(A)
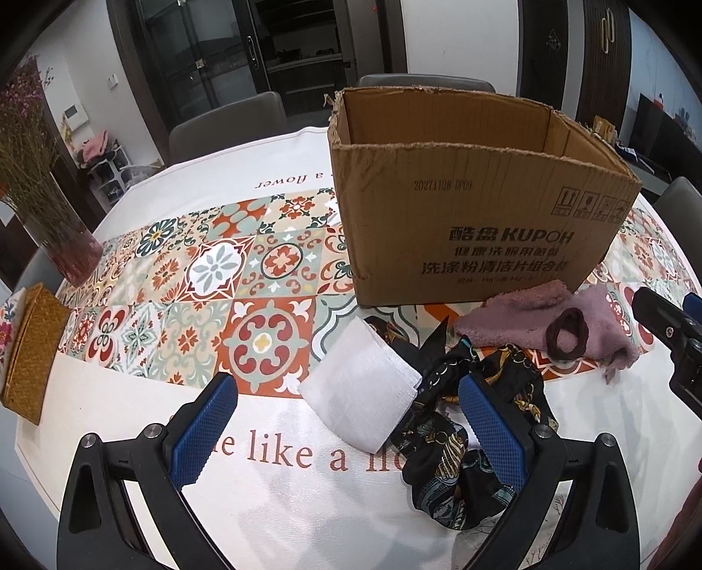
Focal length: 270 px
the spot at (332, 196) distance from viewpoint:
36 cm.
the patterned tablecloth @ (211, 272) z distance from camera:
30 cm.
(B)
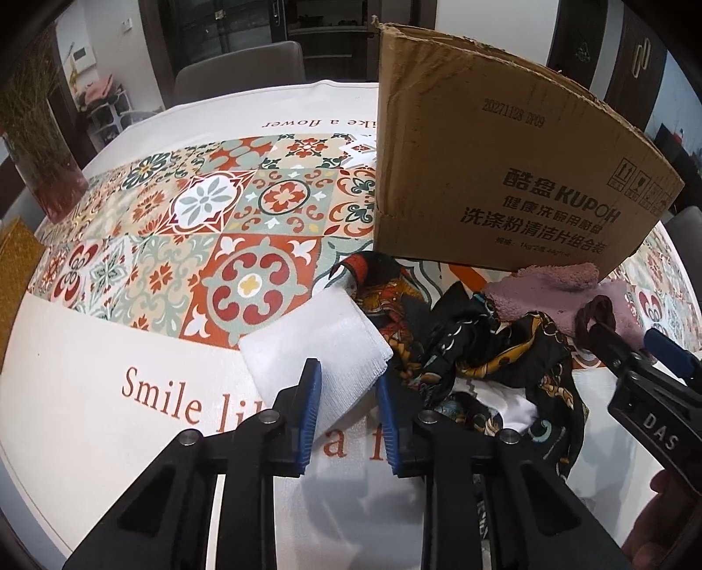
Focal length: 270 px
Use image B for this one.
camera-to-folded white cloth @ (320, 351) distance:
13 cm.
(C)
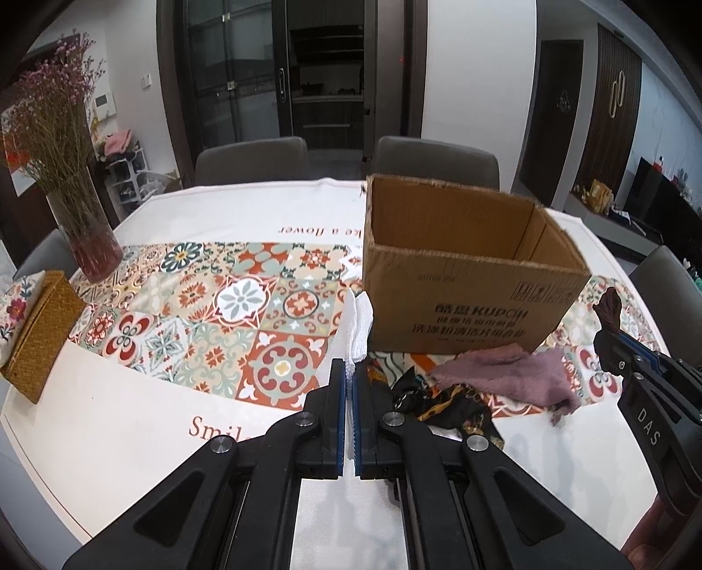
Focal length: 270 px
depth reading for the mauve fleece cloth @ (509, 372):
27 cm.
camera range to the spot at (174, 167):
144 cm.
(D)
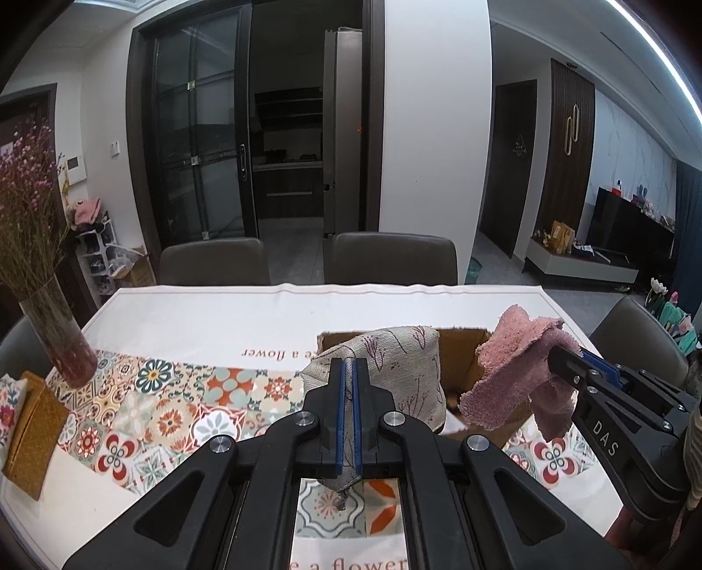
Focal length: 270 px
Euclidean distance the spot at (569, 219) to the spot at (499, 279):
115 cm.
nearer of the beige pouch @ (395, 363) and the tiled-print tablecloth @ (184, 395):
The beige pouch.
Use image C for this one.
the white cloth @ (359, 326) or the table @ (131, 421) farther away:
The table.
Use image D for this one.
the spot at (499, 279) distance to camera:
231 cm.
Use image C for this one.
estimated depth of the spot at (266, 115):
132 cm.
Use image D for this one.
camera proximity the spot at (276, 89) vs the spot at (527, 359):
The spot at (527, 359).
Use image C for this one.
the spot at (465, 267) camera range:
20 cm.
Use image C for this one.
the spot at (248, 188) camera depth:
67 cm.
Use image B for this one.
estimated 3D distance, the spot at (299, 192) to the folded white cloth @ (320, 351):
17 cm.
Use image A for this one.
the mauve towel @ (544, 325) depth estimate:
19 cm.
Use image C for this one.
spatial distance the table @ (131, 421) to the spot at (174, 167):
187 cm.
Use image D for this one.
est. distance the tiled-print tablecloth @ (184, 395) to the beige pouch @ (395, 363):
45 cm.
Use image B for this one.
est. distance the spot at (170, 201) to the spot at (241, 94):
42 cm.
